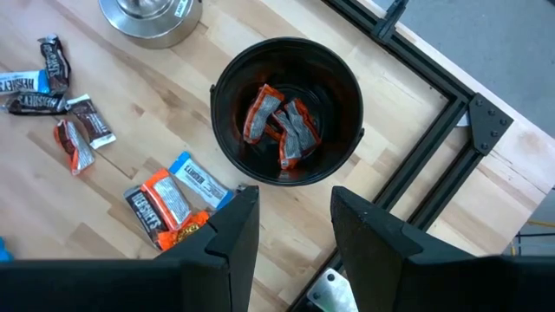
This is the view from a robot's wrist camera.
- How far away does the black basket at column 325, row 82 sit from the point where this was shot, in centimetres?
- 34.0cm
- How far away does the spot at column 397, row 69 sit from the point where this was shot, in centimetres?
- 39.2cm
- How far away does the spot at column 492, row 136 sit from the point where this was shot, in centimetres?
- 36.9cm
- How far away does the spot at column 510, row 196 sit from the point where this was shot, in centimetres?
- 39.2cm
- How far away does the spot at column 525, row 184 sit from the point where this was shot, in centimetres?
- 39.2cm
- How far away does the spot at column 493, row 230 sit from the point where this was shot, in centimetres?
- 39.2cm
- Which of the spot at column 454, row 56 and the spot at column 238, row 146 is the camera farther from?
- the spot at column 454, row 56
